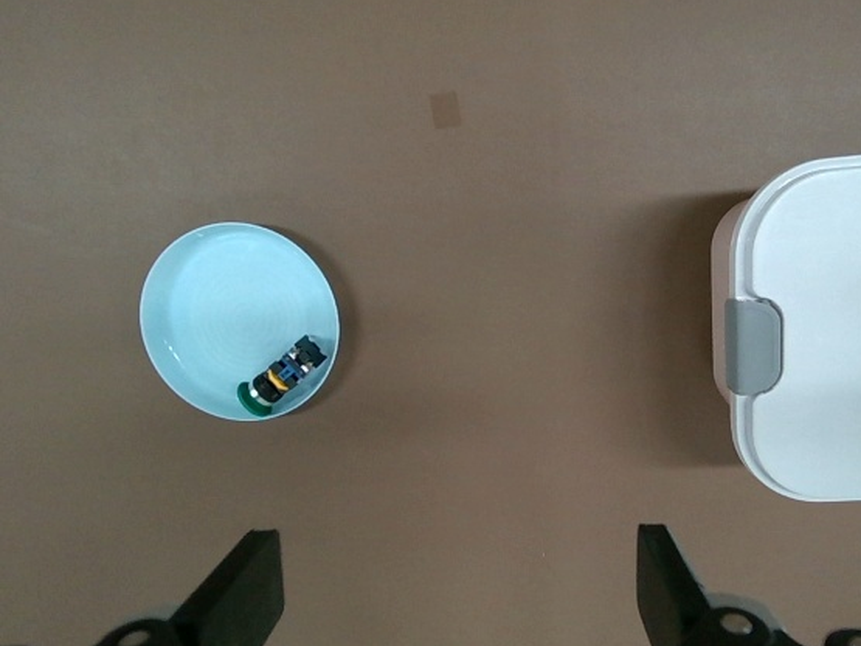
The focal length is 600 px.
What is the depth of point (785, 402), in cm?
41.2
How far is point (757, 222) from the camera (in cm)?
39.1
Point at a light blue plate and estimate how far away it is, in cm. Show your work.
Position in the image: (233, 294)
Endpoints: (140, 321), (338, 321)
Size in the image = 338 − 140 = 198 px
Physical size ≈ 18.9 cm
Distance = focal length × physical size ÷ size in the image = 600 × 18.9 ÷ 198 = 57.3 cm
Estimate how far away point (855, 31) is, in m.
0.506
